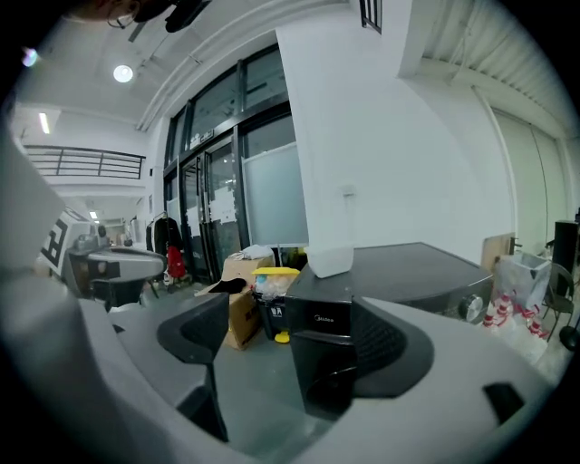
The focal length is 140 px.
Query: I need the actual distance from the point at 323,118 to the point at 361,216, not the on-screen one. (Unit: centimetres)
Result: 95.9
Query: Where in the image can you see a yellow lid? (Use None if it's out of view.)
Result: 275,271
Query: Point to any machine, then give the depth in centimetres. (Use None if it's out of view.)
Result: 407,273, 32.7 cm
